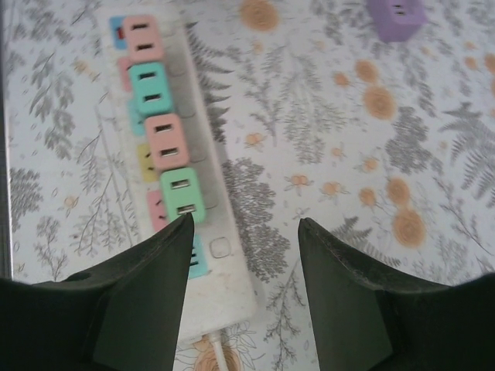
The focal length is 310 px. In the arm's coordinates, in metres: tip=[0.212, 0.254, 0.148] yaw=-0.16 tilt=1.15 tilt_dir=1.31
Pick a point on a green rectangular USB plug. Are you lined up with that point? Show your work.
Green rectangular USB plug: at (182, 197)
Going straight down, the gripper lands at: (218, 240)
Error right in the picture ≈ -0.031 m
Error up in the picture ≈ 0.025 m
Picture right, in the arm's axes = (cos(yaw), sin(yaw)) = (cos(-0.16), sin(-0.16)) = (0.987, -0.159)
Picture up, in the arm's axes = (-sin(yaw), cos(yaw)) = (0.159, 0.987)
Move = error right * picture right + error up * picture up = -0.031 * (0.987, -0.159) + 0.025 * (0.159, 0.987) = (-0.027, 0.030) m
Goal = tip + move = (0.212, 0.254) + (-0.027, 0.030) = (0.185, 0.284) m
Distance to move = sqrt((-0.027)^2 + 0.030^2) = 0.040 m
Lined up (within 0.02 m)? 0.040 >= 0.02, so no
